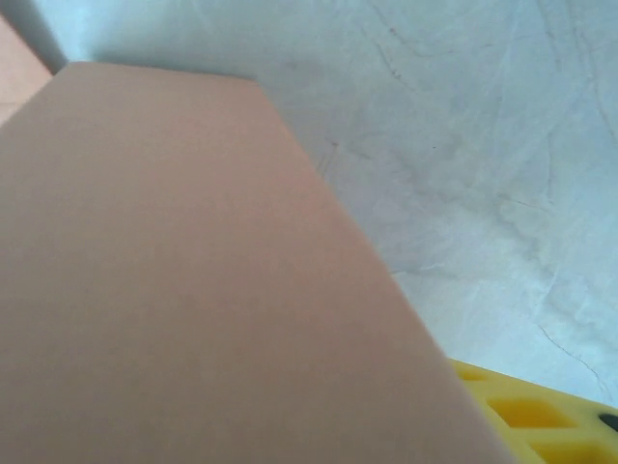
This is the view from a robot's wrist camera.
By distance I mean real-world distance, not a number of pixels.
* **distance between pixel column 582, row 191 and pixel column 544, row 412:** 9.7 cm
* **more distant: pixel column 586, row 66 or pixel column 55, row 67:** Pixel column 586, row 66
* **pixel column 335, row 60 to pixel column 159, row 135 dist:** 5.0 cm
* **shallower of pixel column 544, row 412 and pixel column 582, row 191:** Pixel column 544, row 412
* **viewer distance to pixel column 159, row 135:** 6.6 cm
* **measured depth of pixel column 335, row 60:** 9.3 cm
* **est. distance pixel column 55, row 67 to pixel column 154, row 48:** 2.2 cm
